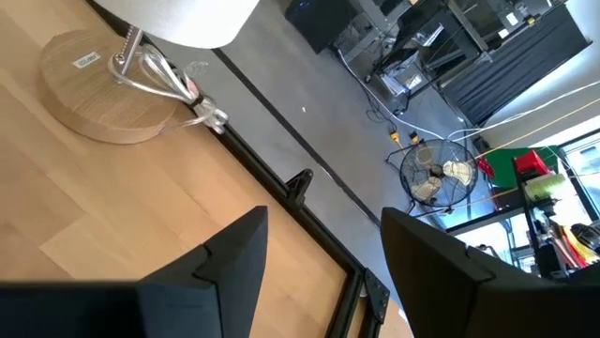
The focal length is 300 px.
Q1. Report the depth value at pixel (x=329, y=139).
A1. It's about 223.2 cm away.

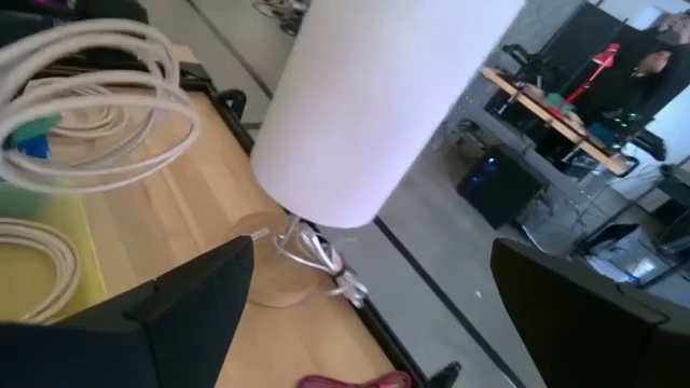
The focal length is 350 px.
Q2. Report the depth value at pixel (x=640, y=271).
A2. It's about 274.2 cm away.

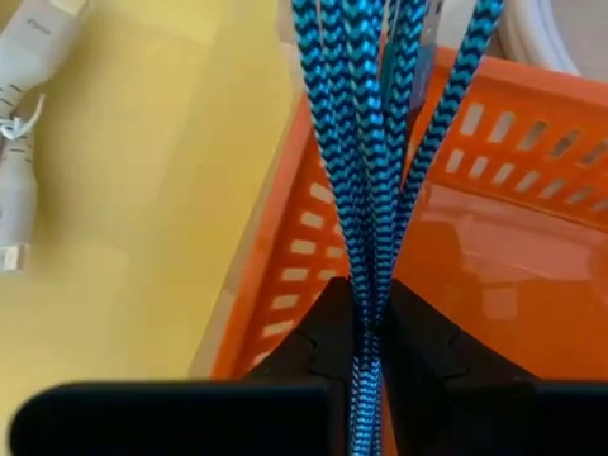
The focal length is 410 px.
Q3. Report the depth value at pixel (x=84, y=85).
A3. It's about 16.4 cm away.

